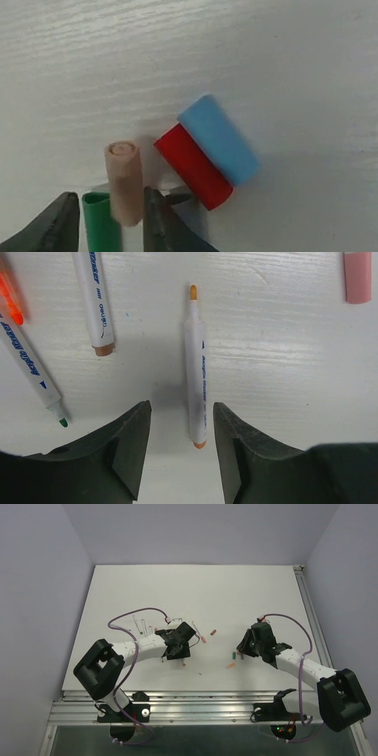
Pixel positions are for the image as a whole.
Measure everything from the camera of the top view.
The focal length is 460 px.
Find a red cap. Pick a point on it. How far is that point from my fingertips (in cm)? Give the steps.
Where the fingertips would meet: pixel (110, 200), depth ≈ 14.9 cm
Red cap: pixel (194, 166), depth ≈ 15.5 cm
Ahead = object depth − fingertip depth = 15.5 − 14.9 = 0.6 cm
Right of the fingertips ≈ 2.8 cm
Down from the fingertips ≈ -1.1 cm
Total distance = √(ahead² + right² + down²) = √(0.6² + 2.8² + (-1.1)²) = 3.1 cm
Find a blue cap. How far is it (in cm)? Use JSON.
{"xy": [219, 138], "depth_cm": 14.9}
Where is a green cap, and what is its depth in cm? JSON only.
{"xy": [101, 231], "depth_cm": 17.8}
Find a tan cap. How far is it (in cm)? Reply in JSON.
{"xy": [127, 182], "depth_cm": 16.2}
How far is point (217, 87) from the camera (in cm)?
15.3
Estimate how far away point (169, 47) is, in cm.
15.6
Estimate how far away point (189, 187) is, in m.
0.16
